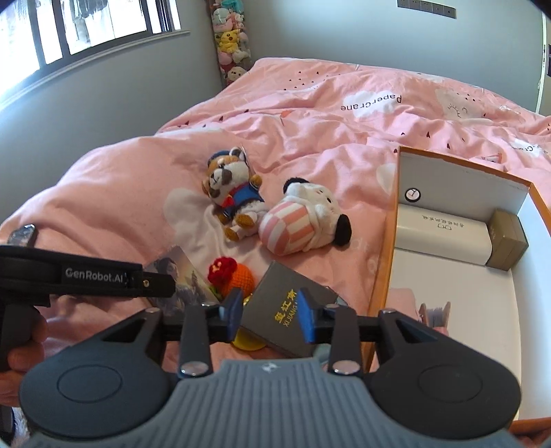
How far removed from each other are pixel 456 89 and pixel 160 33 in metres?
1.737

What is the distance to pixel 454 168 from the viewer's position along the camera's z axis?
0.859 feet

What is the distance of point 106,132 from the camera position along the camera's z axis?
1.177m

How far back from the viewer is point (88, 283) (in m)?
0.109

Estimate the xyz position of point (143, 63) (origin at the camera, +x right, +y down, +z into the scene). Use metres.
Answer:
(-0.793, -1.049, 1.209)

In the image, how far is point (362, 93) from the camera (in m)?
0.606

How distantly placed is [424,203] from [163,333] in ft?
1.163

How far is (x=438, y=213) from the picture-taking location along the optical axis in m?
0.306

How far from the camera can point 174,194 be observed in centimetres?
29.3

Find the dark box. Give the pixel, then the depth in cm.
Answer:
(289,310), 23.4 cm

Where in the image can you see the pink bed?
(310, 114)

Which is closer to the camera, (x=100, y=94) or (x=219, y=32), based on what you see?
(x=100, y=94)

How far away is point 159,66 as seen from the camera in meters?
1.329

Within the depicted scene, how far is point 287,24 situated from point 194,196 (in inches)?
76.81

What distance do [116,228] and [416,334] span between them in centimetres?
27.4

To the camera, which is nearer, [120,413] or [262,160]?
[120,413]

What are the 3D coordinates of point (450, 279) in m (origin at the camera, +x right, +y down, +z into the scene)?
(0.225, 0.059, 0.264)

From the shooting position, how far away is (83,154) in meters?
1.085

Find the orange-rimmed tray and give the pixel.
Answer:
(382,261)
